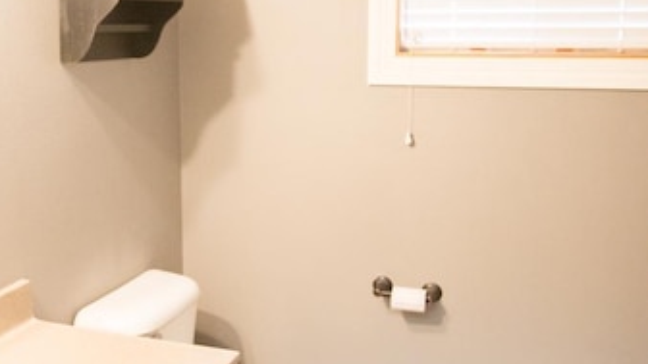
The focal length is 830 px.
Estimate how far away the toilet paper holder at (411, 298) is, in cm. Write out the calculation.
Edges: (371, 290), (442, 301)
True size ≈ 21.9 cm
Size in the image = √((442 − 371)² + (301 − 290)²) = 72 px
Depth = focal length × true size / size in the image = 830 × 21.9 / 72 = 252.5 cm
